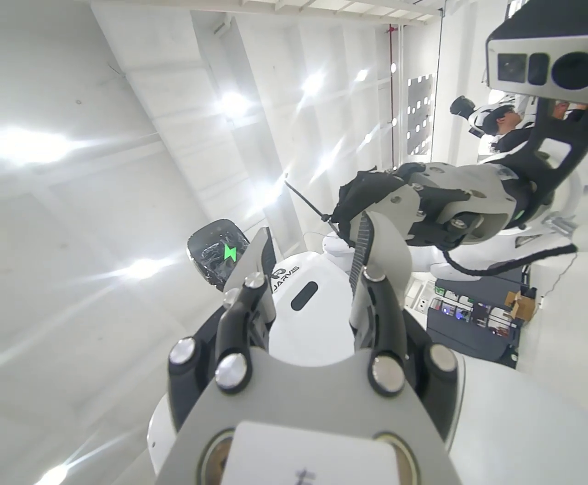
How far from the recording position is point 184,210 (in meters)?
3.760

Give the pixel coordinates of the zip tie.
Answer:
(304, 201)

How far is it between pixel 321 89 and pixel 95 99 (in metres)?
3.942

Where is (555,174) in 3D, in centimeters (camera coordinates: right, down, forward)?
(17.7, -3.8, 14.9)

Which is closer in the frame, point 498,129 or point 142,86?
point 498,129

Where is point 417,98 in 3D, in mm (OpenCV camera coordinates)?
(3022, -3651, 5855)

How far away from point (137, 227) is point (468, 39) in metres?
7.842

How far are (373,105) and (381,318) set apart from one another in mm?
6801

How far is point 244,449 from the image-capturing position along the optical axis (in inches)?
1.84

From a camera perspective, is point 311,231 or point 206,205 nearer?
point 206,205

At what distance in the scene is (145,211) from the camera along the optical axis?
134.96 inches

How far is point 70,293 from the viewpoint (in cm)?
284.0

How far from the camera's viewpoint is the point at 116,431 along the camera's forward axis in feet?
10.683

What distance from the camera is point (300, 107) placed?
448.2 cm

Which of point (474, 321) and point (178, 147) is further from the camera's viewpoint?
point (474, 321)

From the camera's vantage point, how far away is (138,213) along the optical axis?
3387mm

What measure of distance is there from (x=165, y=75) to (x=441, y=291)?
635.7 centimetres

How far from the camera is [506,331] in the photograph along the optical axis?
3.567 meters
